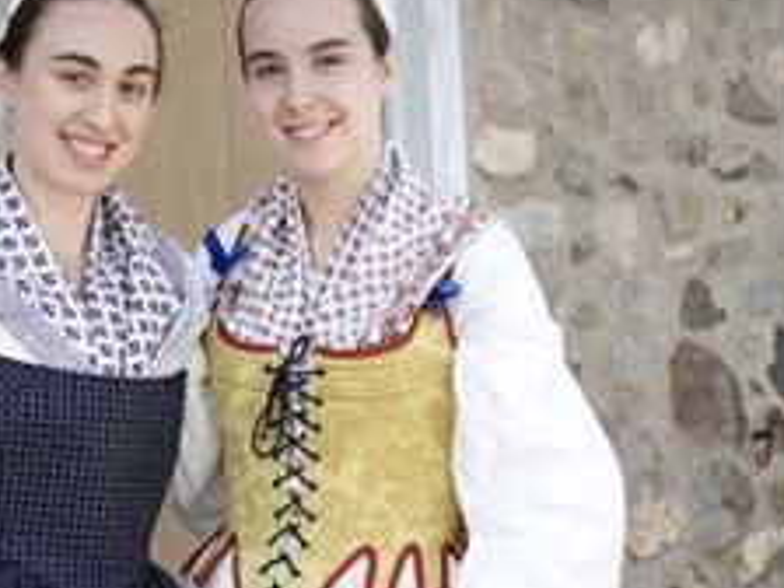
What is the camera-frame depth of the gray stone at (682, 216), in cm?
409.4
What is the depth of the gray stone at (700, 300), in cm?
413.7
